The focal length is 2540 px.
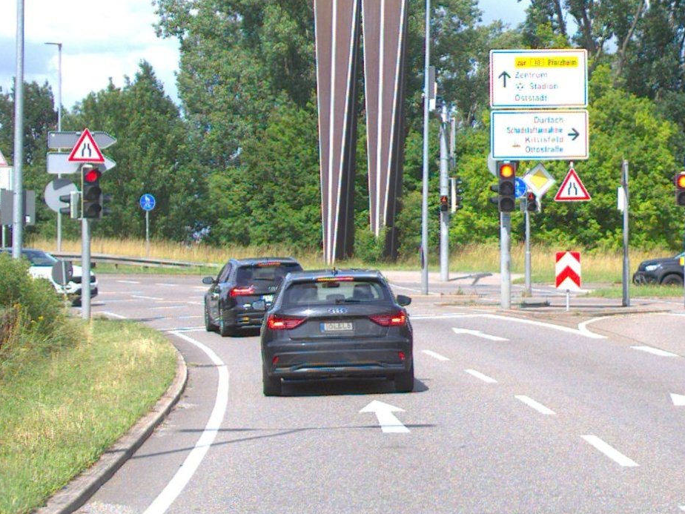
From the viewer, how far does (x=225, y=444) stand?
2100 centimetres

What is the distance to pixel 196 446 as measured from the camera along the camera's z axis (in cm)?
2105

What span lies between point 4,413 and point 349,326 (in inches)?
285

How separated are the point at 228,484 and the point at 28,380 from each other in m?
9.25

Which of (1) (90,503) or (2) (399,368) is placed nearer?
(1) (90,503)

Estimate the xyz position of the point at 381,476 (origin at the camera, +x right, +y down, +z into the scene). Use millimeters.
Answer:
(274, 1542, 17924)

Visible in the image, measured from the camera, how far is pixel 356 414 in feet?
80.9

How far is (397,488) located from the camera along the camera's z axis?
55.7 ft

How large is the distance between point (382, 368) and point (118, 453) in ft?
31.4

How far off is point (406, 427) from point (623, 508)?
7.26 meters

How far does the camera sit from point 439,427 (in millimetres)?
22671

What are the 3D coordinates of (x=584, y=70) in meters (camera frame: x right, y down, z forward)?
(5.50, -4.22, 57.65)

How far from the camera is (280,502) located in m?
16.2

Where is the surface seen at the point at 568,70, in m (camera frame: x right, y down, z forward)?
(5.14, -4.22, 57.67)

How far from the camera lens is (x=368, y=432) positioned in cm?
2245

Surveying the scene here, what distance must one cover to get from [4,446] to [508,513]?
454 cm

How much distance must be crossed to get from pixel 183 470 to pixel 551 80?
39916mm

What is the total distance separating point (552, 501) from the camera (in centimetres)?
1609

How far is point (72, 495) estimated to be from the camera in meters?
15.7
